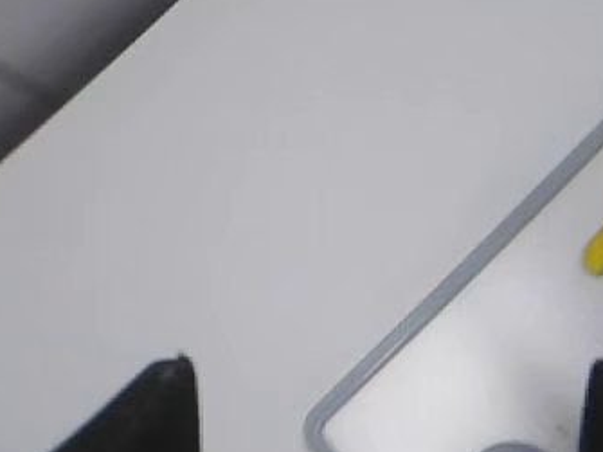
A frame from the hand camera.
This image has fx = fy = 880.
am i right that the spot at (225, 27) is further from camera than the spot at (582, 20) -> Yes
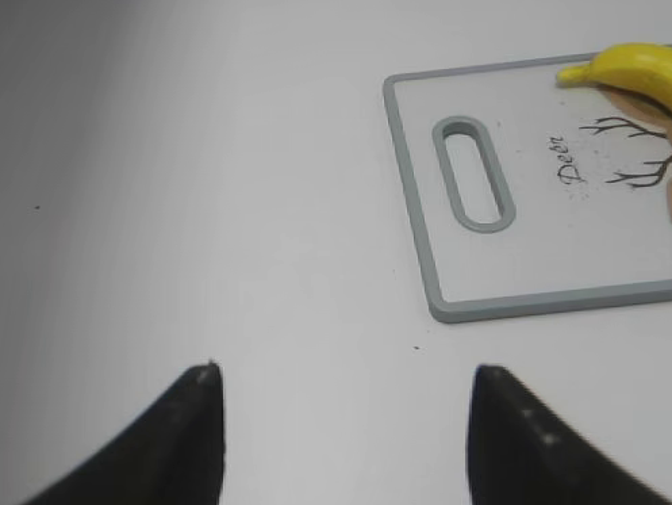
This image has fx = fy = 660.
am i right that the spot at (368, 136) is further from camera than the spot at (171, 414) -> Yes
